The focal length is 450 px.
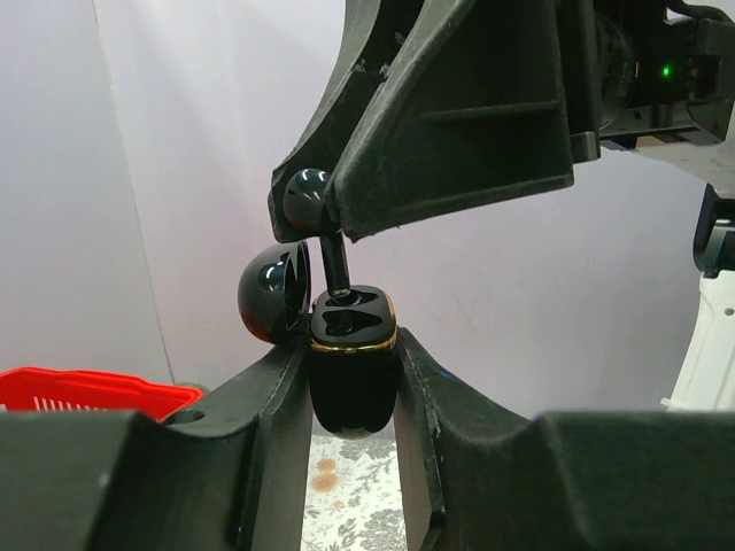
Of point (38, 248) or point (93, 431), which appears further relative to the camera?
point (38, 248)

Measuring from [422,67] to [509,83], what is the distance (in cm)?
3.6

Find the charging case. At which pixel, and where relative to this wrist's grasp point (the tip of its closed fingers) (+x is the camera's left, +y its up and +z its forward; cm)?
(353, 373), offset (0.0, -0.6, -3.4)

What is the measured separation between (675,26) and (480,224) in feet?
1.447

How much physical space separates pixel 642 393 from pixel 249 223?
0.659m

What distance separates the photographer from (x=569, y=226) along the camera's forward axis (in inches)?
24.17

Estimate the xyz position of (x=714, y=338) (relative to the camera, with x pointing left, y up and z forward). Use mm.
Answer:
(-304, -50, 379)

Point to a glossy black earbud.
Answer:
(308, 198)

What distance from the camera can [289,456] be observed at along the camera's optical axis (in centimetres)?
8.6

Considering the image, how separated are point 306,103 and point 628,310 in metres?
0.552

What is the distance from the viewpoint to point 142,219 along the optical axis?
828mm

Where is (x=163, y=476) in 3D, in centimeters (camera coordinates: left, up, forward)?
(1.7, -1.7, 3.9)

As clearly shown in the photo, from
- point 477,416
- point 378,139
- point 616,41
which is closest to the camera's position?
point 477,416

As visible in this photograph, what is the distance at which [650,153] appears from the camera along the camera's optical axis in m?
0.295

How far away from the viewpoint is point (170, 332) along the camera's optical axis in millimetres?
879

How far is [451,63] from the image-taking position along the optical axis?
0.381 ft

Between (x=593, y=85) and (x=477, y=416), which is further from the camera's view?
(x=593, y=85)

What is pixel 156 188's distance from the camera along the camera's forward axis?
80.0 centimetres

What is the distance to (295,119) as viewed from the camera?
69.0 cm
